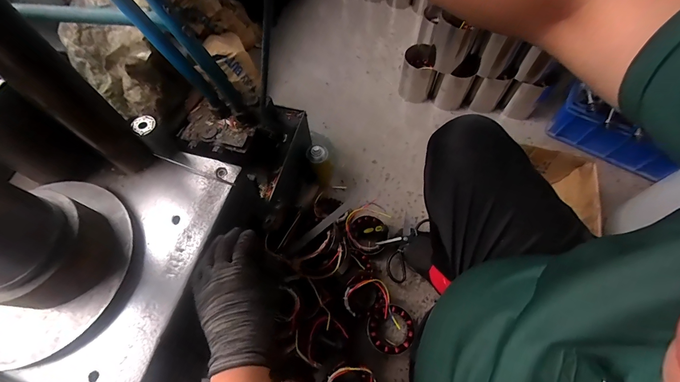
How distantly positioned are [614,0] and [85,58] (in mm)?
833

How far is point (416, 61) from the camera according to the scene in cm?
111.6

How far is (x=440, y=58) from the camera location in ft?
3.98

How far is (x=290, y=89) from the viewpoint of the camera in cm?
123.0

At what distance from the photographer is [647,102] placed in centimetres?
25.1

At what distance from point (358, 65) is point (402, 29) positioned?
0.30 meters

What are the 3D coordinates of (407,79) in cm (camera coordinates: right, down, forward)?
(23.4, -38.9, 108.8)

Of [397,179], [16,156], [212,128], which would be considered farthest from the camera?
[397,179]

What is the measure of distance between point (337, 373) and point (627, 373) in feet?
1.90

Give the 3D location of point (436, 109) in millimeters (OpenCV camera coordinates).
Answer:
(359, -303, 1168)

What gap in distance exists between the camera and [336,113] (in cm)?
110.9

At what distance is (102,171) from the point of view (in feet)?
1.75

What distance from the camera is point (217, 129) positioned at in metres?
0.68

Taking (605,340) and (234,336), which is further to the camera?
(234,336)

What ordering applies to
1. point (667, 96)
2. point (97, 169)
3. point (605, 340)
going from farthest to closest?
point (97, 169)
point (667, 96)
point (605, 340)

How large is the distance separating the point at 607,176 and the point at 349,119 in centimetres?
85.8

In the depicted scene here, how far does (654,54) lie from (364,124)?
2.925 ft

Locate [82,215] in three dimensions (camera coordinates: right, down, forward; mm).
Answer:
(-354, 34, 431)

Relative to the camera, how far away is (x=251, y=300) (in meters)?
0.39

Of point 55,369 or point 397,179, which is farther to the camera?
point 397,179

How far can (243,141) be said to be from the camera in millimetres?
663

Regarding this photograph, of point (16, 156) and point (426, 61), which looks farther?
point (426, 61)

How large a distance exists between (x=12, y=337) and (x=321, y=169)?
733 mm
